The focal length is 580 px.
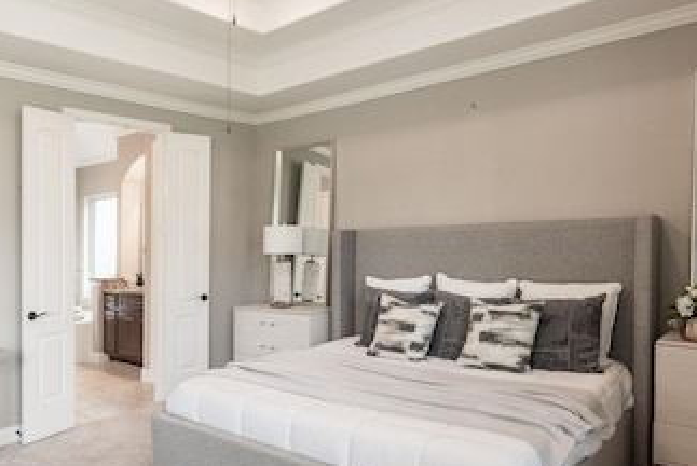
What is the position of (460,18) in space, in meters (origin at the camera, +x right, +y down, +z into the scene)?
(0.66, -1.36, 3.92)

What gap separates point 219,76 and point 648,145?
9.65 feet

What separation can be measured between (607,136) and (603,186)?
309mm

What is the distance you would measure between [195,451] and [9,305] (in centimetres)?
184

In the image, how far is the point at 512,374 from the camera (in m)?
3.45

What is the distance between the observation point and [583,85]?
162 inches

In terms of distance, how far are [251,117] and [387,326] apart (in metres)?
2.74

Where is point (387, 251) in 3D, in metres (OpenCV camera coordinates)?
(0.25, 0.14, 4.69)

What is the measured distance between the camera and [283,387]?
298cm

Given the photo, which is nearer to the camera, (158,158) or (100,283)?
(158,158)

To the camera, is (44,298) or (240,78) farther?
(240,78)

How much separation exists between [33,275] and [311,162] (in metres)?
2.61

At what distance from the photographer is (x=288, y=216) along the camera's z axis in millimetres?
5407

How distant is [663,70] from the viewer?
12.8 feet

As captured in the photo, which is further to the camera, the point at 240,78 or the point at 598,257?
the point at 240,78

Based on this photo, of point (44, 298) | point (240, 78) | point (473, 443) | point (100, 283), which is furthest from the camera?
point (100, 283)

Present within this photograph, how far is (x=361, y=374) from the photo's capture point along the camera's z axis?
128 inches

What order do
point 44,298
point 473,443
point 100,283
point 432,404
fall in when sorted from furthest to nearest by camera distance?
1. point 100,283
2. point 44,298
3. point 432,404
4. point 473,443

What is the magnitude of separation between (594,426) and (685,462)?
92cm

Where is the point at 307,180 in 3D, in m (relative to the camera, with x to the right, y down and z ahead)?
(-0.42, -0.48, 5.29)

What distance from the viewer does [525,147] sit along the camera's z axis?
4.30 m

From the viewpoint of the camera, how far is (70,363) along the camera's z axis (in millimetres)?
3872

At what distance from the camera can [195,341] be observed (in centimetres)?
498
